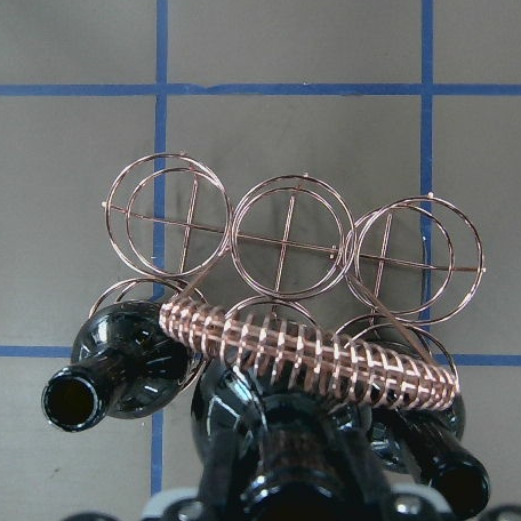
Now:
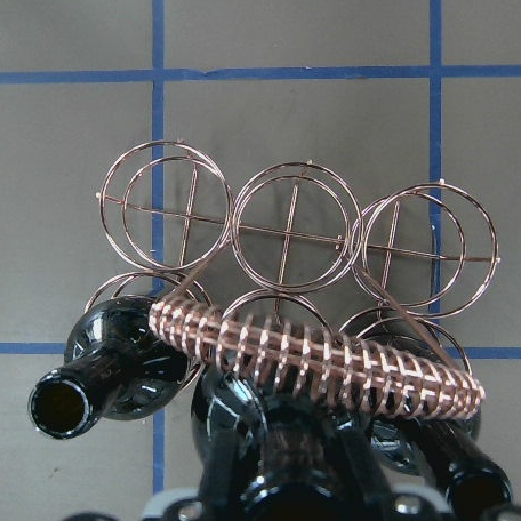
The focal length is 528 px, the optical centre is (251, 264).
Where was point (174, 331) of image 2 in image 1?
[182, 329]
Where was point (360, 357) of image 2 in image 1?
[348, 353]
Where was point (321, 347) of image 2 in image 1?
[313, 344]
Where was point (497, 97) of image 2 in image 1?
[485, 115]
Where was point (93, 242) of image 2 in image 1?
[96, 249]
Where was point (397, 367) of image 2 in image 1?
[380, 362]
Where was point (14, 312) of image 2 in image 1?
[18, 316]
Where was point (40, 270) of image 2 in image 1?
[44, 275]
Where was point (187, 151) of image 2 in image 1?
[189, 163]
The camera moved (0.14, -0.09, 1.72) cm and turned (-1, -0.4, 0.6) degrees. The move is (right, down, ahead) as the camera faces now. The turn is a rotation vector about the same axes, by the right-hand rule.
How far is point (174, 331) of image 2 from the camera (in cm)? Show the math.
Match in image 1: (182, 329)
Lens distortion: small
Corrected for the turn = (182, 329) rotated by (1, 0.4, -0.6) degrees = (187, 320)
Parallax in x = 187 - 174 = 13 px
Pixels from centre = 187 - 251 = -64 px
Depth = (focal length × move right - pixels from centre × move ahead) / parallax = (528 × 0.14 - (-64) × 1.72) / 13 = (73.92 - (-110.08)) / 13 = 184 / 13 = 14.2 cm
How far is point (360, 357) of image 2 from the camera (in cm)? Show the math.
Match in image 1: (348, 353)
Lens distortion: small
Corrected for the turn = (348, 353) rotated by (1, 0.4, -0.6) degrees = (352, 343)
Parallax in y = 343 - 357 = -14 px
Pixels from centre = 343 - 264 = 79 px
Depth = (focal length × move down - pixels from centre × move ahead) / parallax = (528 × (-0.09) - 79 × 1.72) / (-14) = (-47.52 - 135.88) / (-14) = -183.4 / (-14) = 13.1 cm
